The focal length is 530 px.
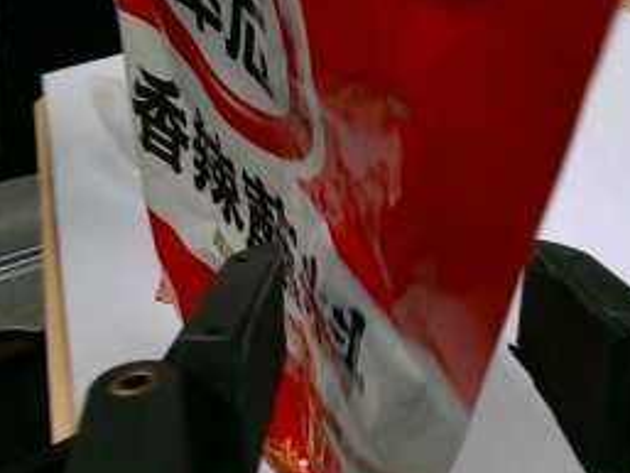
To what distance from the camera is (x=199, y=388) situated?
0.07 metres

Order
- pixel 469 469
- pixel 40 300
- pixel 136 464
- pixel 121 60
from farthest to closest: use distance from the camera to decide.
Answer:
pixel 40 300
pixel 121 60
pixel 469 469
pixel 136 464

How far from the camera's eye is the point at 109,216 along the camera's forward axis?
33.5 cm

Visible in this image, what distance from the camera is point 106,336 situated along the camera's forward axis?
0.27m

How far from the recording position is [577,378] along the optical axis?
0.256ft

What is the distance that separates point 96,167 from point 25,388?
0.15 metres

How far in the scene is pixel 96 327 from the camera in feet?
0.89

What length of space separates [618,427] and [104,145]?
39.0cm

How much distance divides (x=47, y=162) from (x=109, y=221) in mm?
98

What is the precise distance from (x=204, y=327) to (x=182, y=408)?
0.01m

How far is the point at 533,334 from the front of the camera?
9.4 centimetres

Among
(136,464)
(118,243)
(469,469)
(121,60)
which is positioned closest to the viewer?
(136,464)

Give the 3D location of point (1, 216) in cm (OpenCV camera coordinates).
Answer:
(-83.0, -5.1, 147.6)

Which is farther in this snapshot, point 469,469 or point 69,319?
point 69,319

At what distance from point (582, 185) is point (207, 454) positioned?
0.29 meters

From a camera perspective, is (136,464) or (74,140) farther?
(74,140)

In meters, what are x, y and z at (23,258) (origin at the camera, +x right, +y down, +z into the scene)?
(-0.725, 0.056, 1.382)

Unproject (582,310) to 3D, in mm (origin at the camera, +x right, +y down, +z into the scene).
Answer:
(39, 11, 75)

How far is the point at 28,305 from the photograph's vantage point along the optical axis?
1.26 metres

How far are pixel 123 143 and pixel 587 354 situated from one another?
1.161ft

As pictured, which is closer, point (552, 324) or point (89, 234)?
point (552, 324)

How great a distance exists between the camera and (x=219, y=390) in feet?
0.24

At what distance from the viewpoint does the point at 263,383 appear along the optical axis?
0.08 metres
